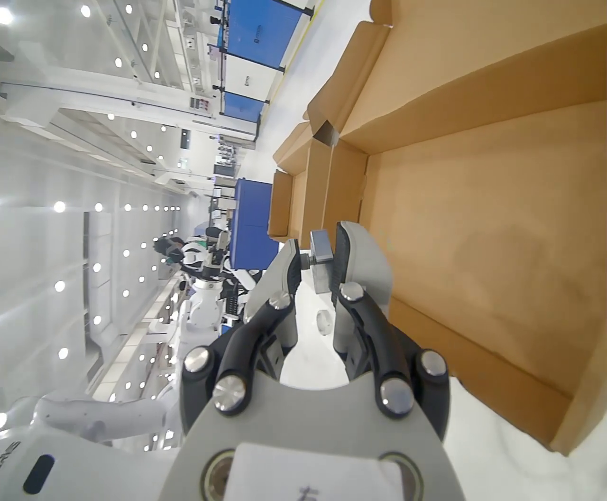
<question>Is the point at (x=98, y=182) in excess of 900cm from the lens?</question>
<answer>No</answer>
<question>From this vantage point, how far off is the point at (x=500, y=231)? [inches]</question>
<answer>Approximately 7.8in</answer>
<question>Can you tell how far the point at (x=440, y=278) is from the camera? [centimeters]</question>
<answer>Approximately 24.6cm</answer>
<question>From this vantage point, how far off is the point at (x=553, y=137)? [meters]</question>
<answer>Approximately 0.166m</answer>
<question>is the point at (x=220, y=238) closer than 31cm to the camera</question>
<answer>No</answer>
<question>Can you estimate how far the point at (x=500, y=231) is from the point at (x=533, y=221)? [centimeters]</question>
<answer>Approximately 2.6cm</answer>
